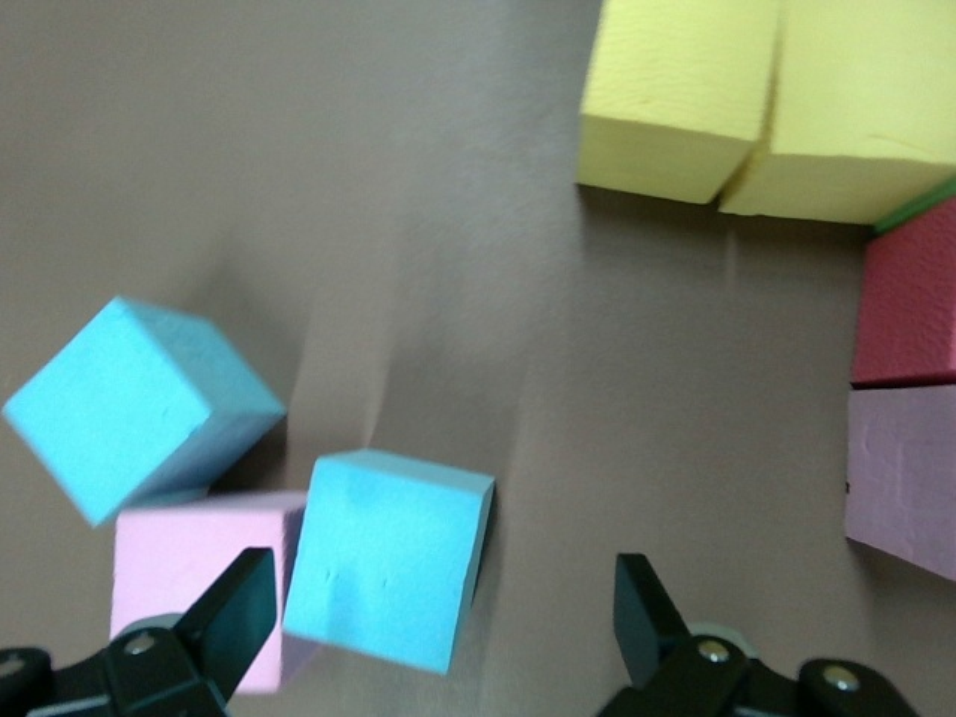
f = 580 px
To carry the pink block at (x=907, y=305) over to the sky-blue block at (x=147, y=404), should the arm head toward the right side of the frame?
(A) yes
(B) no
(B) no
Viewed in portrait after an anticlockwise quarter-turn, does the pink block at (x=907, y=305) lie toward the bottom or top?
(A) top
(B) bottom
(A) top
